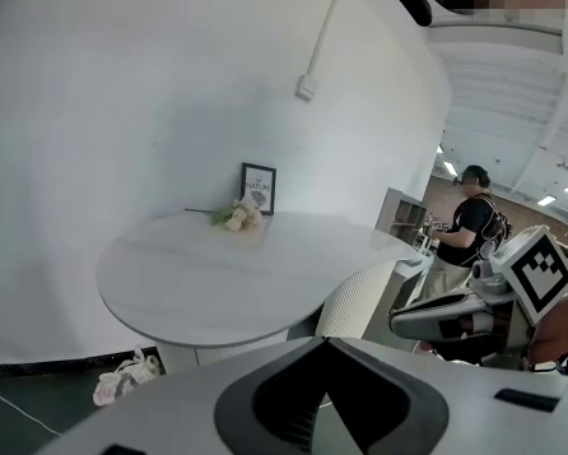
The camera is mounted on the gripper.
Question: Let me check the distance from the spot at pixel (424, 165) to the spot at pixel (331, 218). [centimetres]
Answer: Roughly 146.9 centimetres.

Question: How much is the distance from the spot at pixel (163, 142) to the spot at pixel (442, 117)? [centimetres]
Answer: Roughly 252.1 centimetres.

Question: How far does the camera sit from the spot at pixel (440, 98)? [centimetres]
Answer: Roughly 139.1 centimetres.

Question: Do you think the spot at pixel (437, 347) or the spot at pixel (442, 117) is closer to the camera?
Answer: The spot at pixel (437, 347).

